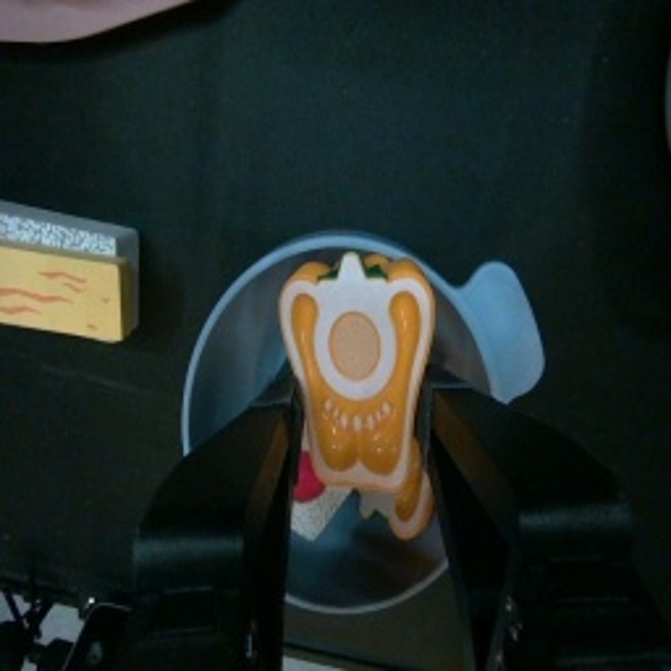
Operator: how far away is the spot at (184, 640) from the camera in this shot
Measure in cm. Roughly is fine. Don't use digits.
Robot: seven centimetres
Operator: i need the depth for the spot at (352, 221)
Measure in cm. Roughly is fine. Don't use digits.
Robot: seventeen centimetres
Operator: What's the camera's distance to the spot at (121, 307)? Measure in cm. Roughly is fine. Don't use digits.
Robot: seventeen centimetres
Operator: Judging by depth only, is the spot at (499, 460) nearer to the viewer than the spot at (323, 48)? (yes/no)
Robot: yes
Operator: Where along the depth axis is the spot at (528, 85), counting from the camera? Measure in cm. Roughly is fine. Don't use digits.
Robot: sixteen centimetres
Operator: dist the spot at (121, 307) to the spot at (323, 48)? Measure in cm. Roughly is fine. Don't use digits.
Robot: eleven centimetres
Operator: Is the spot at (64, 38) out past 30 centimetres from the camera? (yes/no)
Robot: no
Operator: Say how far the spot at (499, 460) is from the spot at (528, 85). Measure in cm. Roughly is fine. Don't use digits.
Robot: twelve centimetres
